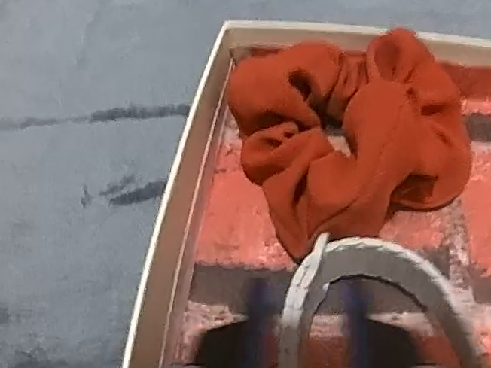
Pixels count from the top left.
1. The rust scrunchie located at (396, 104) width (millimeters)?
I'd say 89 mm.
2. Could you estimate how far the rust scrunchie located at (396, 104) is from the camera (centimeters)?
13.6 cm, roughly.
